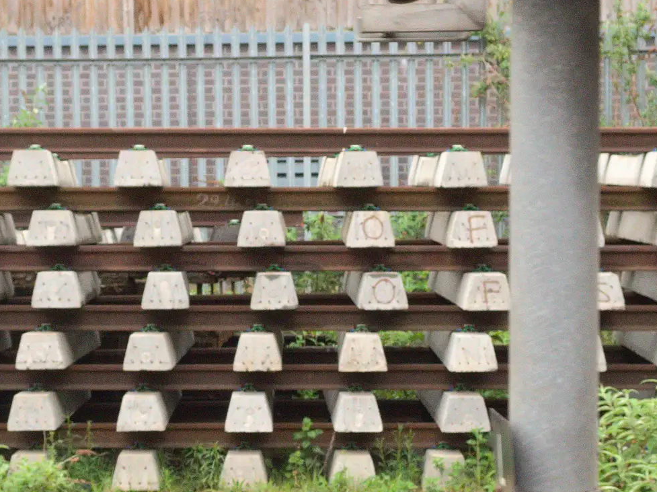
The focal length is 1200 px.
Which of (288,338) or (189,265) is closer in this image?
(189,265)

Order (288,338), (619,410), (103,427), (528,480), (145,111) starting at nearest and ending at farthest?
(528,480)
(619,410)
(103,427)
(288,338)
(145,111)

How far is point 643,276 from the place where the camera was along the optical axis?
8.66 metres

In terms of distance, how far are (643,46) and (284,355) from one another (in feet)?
24.1

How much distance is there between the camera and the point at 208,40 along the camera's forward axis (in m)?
13.7

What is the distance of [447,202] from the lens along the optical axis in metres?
7.94

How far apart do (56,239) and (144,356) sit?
37.4 inches

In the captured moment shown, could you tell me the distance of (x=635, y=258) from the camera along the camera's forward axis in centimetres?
796

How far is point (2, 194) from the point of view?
25.4 feet

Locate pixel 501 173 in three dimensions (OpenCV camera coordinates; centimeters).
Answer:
(122, -51, 859)

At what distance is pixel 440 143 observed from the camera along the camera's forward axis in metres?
8.04

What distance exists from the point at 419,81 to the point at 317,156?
7.83 meters

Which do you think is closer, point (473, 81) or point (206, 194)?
point (206, 194)

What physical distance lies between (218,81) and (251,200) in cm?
594

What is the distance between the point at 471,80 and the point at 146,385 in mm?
8075

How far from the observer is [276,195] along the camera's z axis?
7.92m

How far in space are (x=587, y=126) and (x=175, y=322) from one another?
5.09 meters

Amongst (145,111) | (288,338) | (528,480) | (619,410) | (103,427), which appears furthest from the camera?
(145,111)

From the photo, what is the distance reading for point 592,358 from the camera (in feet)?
10.4

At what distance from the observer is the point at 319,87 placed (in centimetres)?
1365

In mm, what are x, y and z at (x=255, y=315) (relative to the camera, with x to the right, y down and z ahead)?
(-485, 463, 7894)

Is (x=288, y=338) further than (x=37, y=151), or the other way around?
(x=288, y=338)

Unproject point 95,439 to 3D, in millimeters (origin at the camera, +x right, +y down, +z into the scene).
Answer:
(-1538, 1277, 7773)
